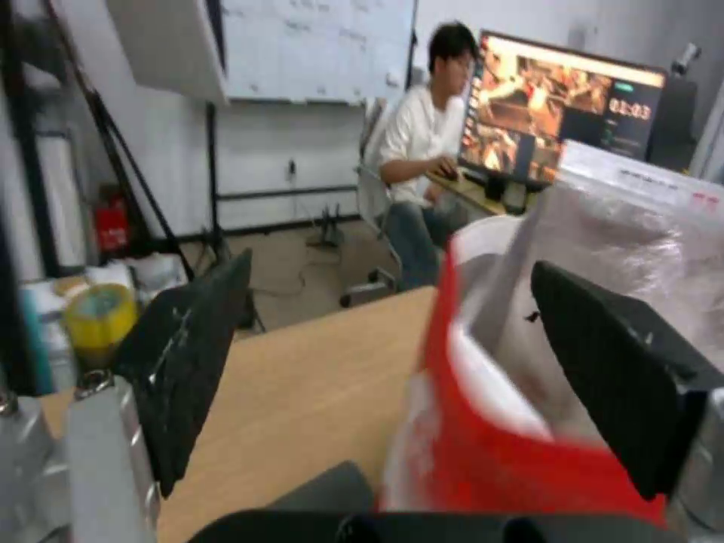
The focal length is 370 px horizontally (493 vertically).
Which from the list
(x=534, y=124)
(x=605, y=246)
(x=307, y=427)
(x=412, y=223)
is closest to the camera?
(x=605, y=246)

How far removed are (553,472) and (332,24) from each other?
276.7 centimetres

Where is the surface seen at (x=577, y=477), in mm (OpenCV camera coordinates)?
(102, 72, 169)

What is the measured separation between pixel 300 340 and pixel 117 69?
2240mm

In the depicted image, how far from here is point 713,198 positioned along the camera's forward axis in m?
0.324

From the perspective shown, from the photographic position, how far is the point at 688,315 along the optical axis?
1.066ft

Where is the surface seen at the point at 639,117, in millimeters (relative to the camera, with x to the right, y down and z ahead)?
(944, -393, 1223)

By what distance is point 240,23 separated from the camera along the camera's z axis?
88.11 inches

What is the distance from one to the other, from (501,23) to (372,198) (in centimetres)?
221.1

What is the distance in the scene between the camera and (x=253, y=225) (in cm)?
292.1

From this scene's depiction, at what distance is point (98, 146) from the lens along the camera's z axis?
2.189 meters

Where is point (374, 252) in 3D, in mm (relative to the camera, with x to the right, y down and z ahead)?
(113, -123, 3052)

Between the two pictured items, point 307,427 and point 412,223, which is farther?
point 412,223

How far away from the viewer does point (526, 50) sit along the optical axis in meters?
1.265

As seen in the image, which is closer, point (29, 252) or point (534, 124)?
point (29, 252)

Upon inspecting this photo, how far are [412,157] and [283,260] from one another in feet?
4.052

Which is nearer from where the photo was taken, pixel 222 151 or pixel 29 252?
pixel 29 252

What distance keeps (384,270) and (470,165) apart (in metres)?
1.418

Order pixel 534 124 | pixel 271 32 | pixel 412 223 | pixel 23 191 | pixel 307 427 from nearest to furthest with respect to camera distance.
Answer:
1. pixel 307 427
2. pixel 23 191
3. pixel 534 124
4. pixel 412 223
5. pixel 271 32

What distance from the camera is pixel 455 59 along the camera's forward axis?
1.821m

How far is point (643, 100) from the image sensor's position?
1.218 meters

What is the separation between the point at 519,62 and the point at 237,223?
86.90 inches

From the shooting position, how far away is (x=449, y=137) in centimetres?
200.1
